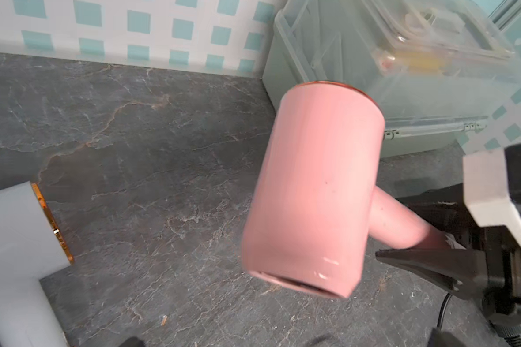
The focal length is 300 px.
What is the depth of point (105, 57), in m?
0.438
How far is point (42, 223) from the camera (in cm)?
22.5
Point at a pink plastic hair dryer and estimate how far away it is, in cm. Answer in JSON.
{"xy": [319, 206], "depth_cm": 15.6}
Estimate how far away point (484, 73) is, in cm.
44.0
